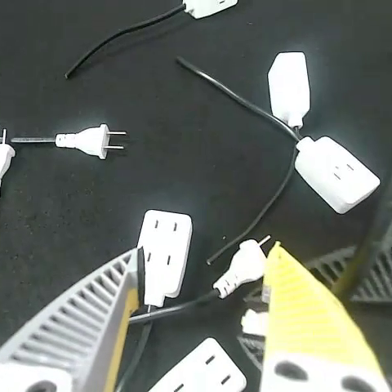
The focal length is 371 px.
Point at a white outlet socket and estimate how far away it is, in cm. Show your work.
Pixel: (165, 252)
Endpoints: (153, 305), (169, 212)
Apparent size = √((169 - 153)² + (305 - 212)²) = 94 px
Physical size ≈ 5.6 cm
Depth = focal length × physical size / apparent size = 371 × 5.6 / 94 = 22.1 cm
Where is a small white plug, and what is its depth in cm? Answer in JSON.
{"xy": [239, 269], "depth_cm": 22.1}
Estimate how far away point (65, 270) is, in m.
0.237
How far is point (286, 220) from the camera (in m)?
0.252
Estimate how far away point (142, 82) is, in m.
0.310
